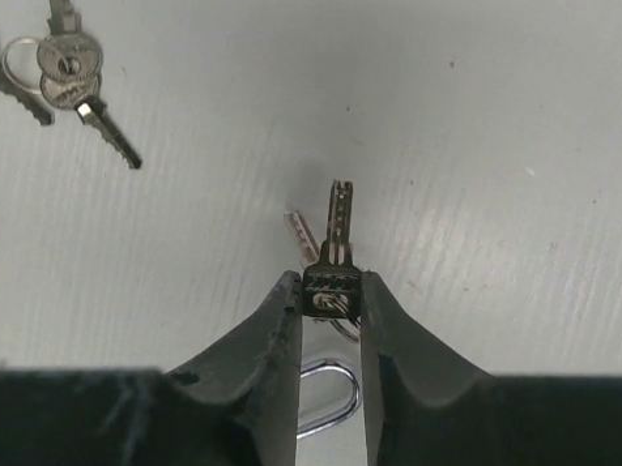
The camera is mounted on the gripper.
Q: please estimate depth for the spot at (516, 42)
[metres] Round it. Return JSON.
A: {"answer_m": 0.17}
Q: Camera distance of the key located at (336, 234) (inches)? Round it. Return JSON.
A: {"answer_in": 6}
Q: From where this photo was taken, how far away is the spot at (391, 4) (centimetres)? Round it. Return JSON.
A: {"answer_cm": 17}
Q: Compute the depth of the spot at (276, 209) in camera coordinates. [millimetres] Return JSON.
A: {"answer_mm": 178}
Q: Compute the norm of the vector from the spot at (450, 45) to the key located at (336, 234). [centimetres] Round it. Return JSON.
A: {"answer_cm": 8}
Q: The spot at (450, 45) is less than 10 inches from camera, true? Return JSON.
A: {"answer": true}
